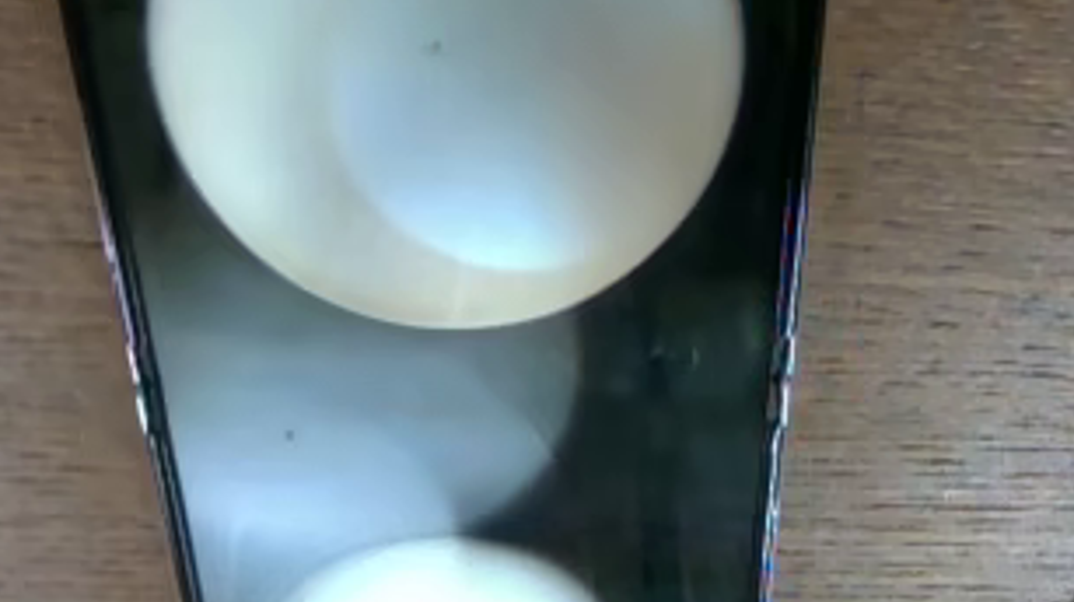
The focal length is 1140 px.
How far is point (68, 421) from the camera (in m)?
0.136
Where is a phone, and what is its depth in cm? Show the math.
Position in the image: (470, 495)
Endpoints: (110, 246), (799, 246)
Apparent span = 799 − 110 = 689 px
Real span ≈ 7.2 cm
Depth = focal length × real span / apparent span = 1140 × 7.2 / 689 = 11.9 cm
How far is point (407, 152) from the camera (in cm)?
11.3
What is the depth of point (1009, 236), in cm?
12.3
